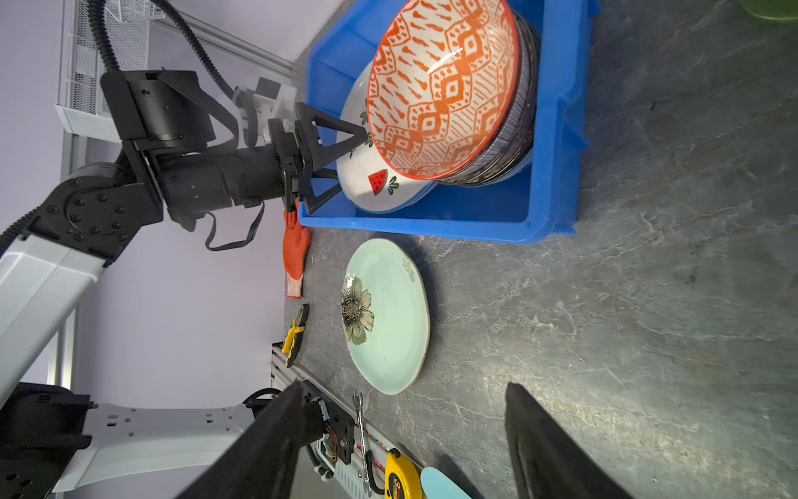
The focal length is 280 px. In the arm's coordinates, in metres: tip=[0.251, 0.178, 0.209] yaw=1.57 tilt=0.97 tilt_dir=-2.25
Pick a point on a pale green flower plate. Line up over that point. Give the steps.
Pale green flower plate: at (383, 297)
Where the gripper would land: (584, 319)
Offset right in the picture ≈ -0.254 m
Offset up in the picture ≈ -0.002 m
Picture right, in the arm's axes = (cos(yaw), sin(yaw)) = (cos(1.57), sin(1.57)) = (0.001, 1.000)
Picture up, in the arm's axes = (-sin(yaw), cos(yaw)) = (-1.000, 0.001)
Move = offset right * picture right + offset up * picture up = -0.254 * (0.001, 1.000) + (-0.002) * (-1.000, 0.001) = (0.002, -0.254) m
Goal = tip + move = (0.251, 0.178) + (0.002, -0.254) = (0.253, -0.076) m
Length of the move = sqrt(0.002^2 + (-0.254)^2) = 0.254 m
Lined up before moving (within 0.02 m)? 0.254 >= 0.02, so no
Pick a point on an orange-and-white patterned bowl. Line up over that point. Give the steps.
Orange-and-white patterned bowl: at (444, 71)
Where the gripper would land: (584, 319)
Offset right in the picture ≈ -0.061 m
Offset up in the picture ≈ 0.186 m
Picture right, in the arm's axes = (cos(yaw), sin(yaw)) = (cos(1.57), sin(1.57)) = (0.001, 1.000)
Picture up, in the arm's axes = (-sin(yaw), cos(yaw)) = (-1.000, 0.001)
Move = offset right * picture right + offset up * picture up = -0.061 * (0.001, 1.000) + 0.186 * (-1.000, 0.001) = (-0.186, -0.061) m
Goal = tip + move = (0.251, 0.178) + (-0.186, -0.061) = (0.065, 0.117) m
Length of the move = sqrt((-0.186)^2 + (-0.061)^2) = 0.196 m
Lined up before moving (within 0.02 m)? 0.196 >= 0.02, so no
